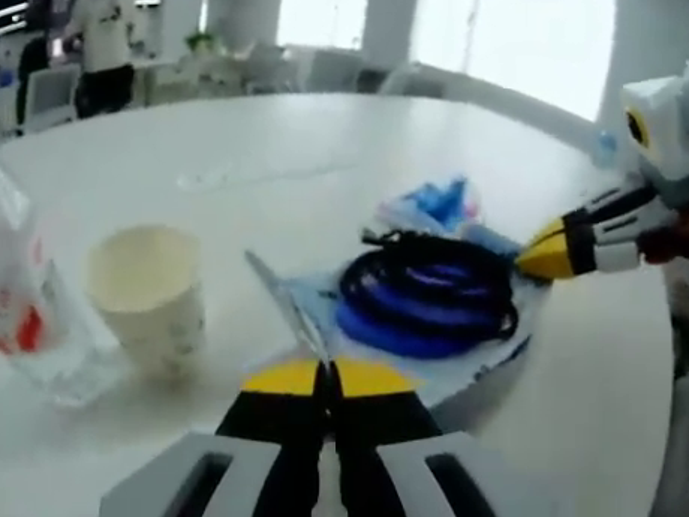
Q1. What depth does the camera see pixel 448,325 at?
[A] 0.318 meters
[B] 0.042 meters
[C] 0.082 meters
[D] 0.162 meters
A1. D

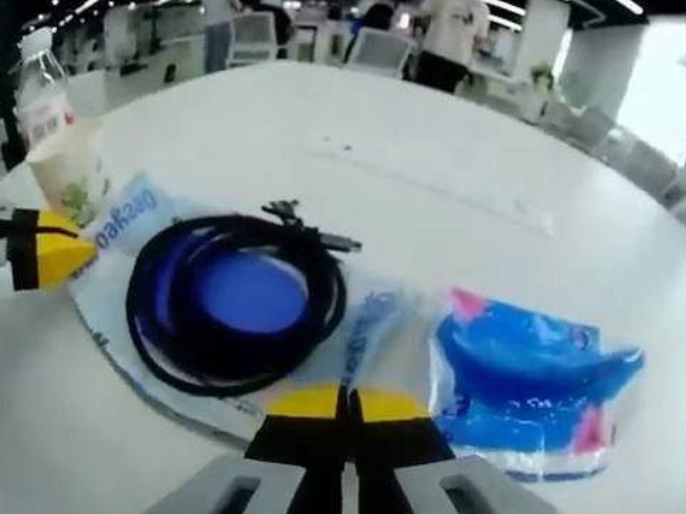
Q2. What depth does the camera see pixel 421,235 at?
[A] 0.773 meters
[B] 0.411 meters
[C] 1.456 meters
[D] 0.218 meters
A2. D

